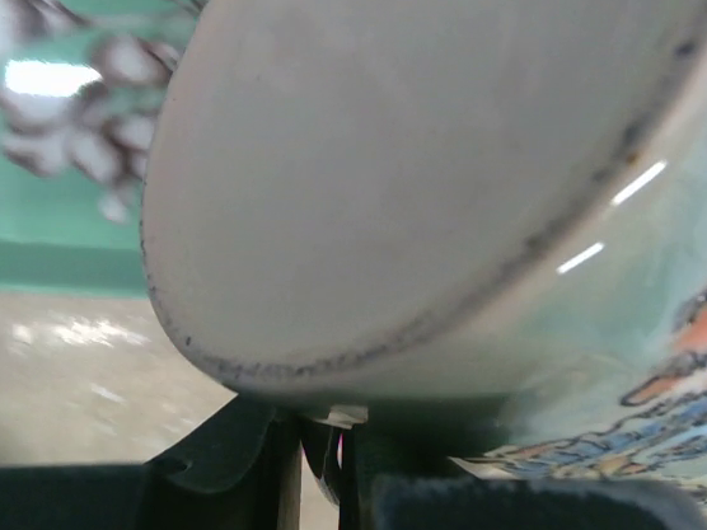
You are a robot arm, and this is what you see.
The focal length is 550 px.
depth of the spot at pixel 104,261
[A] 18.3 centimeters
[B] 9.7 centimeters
A

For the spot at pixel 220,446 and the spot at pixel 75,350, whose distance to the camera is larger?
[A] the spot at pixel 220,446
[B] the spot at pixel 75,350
B

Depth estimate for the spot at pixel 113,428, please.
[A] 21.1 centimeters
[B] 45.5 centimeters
A

